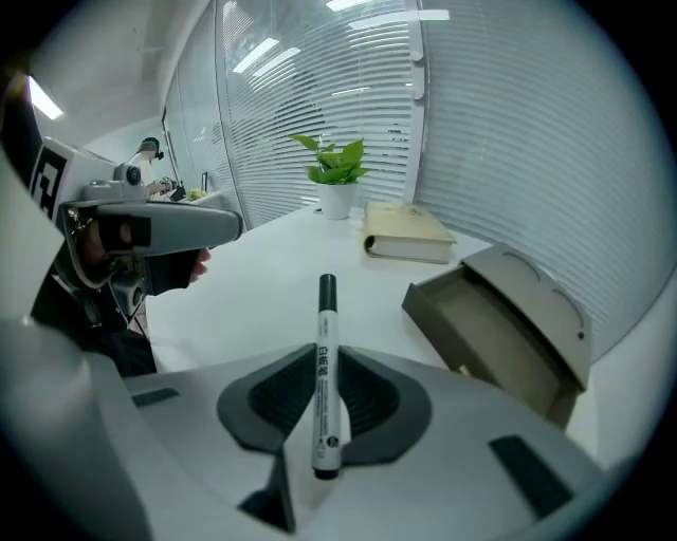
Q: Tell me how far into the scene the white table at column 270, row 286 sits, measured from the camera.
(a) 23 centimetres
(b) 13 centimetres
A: (a)
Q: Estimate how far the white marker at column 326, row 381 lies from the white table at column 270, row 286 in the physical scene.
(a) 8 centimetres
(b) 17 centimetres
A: (b)
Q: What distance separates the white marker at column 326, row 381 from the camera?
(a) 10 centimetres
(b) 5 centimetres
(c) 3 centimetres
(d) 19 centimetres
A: (a)
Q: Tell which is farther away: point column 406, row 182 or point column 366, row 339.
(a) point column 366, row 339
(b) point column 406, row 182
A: (b)
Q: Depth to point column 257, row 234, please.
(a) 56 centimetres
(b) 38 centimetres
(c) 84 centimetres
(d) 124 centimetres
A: (b)
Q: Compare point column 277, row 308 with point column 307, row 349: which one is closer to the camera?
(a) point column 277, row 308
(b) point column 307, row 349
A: (b)
